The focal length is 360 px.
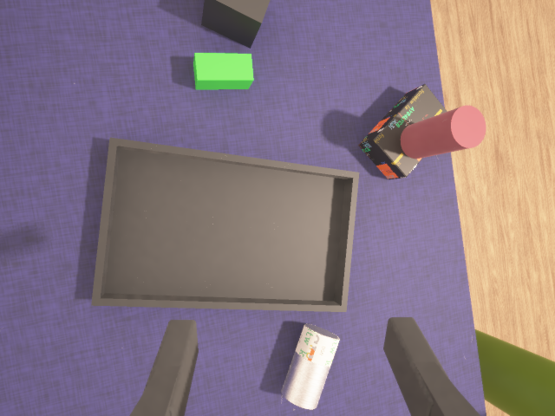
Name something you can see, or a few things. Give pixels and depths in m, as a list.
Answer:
- block (223, 71): 0.287 m
- battery (310, 367): 0.300 m
- tray (222, 231): 0.308 m
- cylinder (444, 133): 0.271 m
- box (392, 128): 0.322 m

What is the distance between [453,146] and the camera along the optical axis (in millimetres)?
272

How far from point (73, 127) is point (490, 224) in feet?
4.153

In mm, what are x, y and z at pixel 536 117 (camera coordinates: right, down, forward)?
(900, -315, 1245)

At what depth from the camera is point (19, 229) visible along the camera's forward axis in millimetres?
271

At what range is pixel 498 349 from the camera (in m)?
0.504

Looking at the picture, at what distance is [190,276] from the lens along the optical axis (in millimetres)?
301

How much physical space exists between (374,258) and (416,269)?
5.0cm

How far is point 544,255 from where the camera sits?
49.44 inches

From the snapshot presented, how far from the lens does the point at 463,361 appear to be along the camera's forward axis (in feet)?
1.244

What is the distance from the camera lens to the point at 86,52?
283mm

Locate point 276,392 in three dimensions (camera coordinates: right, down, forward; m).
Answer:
(-0.001, 0.167, 0.324)

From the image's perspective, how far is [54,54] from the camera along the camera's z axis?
0.908ft

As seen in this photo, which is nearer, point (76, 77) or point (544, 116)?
point (76, 77)

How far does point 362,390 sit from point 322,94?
28.6cm

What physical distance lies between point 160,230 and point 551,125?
4.821ft

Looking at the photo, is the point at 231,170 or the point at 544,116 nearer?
the point at 231,170

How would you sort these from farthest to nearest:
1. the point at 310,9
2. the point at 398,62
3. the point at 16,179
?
the point at 398,62
the point at 310,9
the point at 16,179
